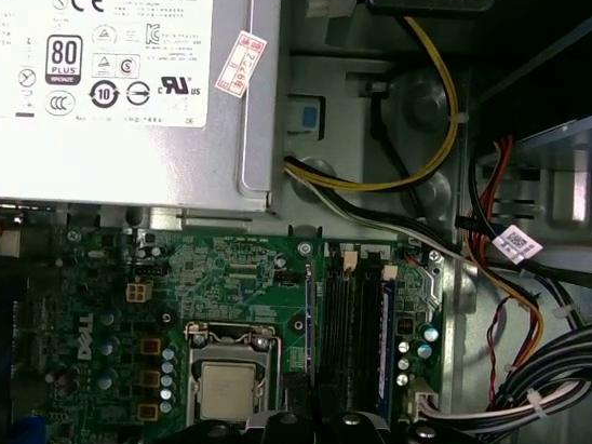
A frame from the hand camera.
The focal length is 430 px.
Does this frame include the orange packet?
no

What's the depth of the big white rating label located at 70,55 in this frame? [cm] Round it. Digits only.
10

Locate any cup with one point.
not visible

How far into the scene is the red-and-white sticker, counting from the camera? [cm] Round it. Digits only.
10

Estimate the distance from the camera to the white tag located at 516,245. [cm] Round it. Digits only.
16

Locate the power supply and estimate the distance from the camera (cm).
249,142, 10cm

